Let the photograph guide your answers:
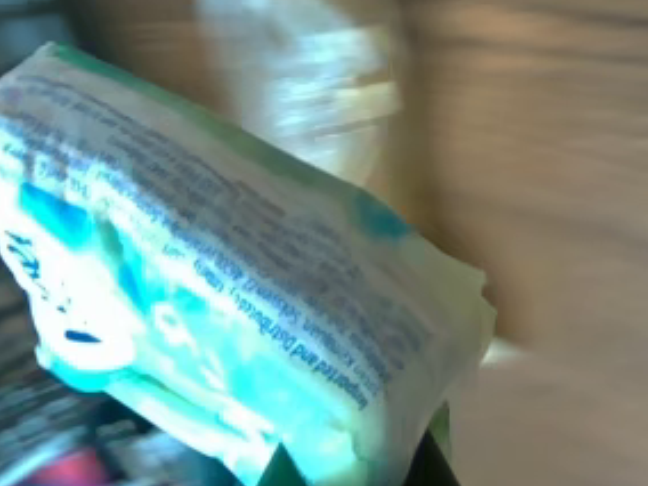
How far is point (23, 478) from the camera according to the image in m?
0.550

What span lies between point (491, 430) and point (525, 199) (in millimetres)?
150

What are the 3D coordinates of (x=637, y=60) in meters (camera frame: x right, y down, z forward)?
(0.083, -0.048, 0.187)

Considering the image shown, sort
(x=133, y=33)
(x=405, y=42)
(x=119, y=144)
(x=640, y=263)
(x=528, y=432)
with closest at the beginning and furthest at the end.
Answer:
1. (x=119, y=144)
2. (x=640, y=263)
3. (x=405, y=42)
4. (x=528, y=432)
5. (x=133, y=33)

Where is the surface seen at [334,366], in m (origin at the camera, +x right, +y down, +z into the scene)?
(0.001, 0.013, 0.078)

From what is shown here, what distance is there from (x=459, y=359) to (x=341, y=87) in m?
0.165

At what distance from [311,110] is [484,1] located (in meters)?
0.069

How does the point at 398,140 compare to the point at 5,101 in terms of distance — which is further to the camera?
the point at 398,140

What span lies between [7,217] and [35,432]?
495 millimetres

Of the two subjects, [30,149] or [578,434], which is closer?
[30,149]

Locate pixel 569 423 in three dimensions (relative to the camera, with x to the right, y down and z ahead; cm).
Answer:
(10.0, 7.3, 30.0)

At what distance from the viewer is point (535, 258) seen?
26.6 centimetres

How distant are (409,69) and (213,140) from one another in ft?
0.625

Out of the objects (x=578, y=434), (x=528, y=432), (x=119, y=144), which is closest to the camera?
(x=119, y=144)

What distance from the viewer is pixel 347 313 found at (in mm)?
83

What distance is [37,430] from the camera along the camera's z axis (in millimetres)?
554

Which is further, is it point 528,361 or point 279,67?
point 528,361

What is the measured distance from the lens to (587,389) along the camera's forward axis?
0.279m

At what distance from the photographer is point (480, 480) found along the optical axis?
1.309 ft

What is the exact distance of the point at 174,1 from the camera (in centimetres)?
43.4

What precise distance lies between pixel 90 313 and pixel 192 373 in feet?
0.064

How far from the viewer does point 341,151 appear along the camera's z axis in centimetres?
25.4

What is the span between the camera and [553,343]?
283mm
